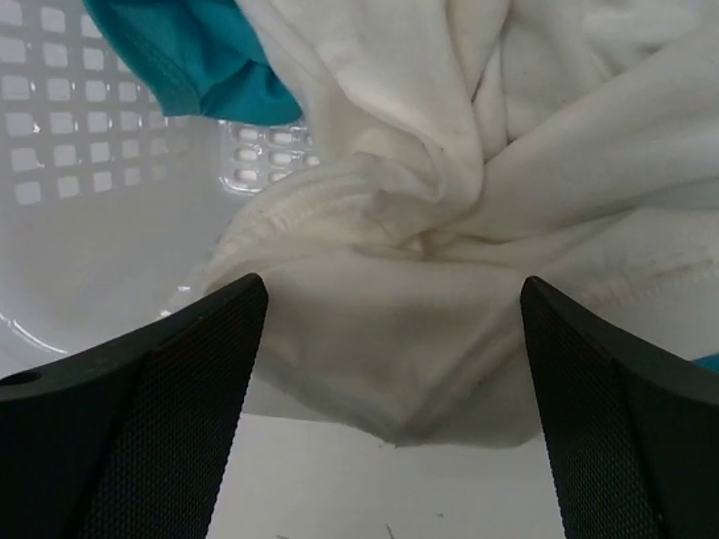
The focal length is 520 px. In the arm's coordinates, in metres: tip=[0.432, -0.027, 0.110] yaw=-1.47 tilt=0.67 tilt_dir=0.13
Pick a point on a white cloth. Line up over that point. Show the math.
White cloth: pixel (575, 95)
Where the gripper would land: (391, 287)
Error right in the image ~ 0.051 m
Error up in the image ~ 0.054 m
Image right, in the arm's axes = (cos(yaw), sin(yaw)) = (cos(-1.47), sin(-1.47)) = (0.101, -0.995)
Image up, in the arm's axes = (-sin(yaw), cos(yaw)) = (0.995, 0.101)
Move = error right * image right + error up * image up = 0.051 * (0.101, -0.995) + 0.054 * (0.995, 0.101) = (0.059, -0.045) m
New position = tip + move = (0.432, -0.027) + (0.059, -0.045) = (0.491, -0.072) m
Distance to move = sqrt(0.059**2 + (-0.045)**2) = 0.074 m
Already lined up (within 0.02 m)? 0.074 >= 0.02, so no
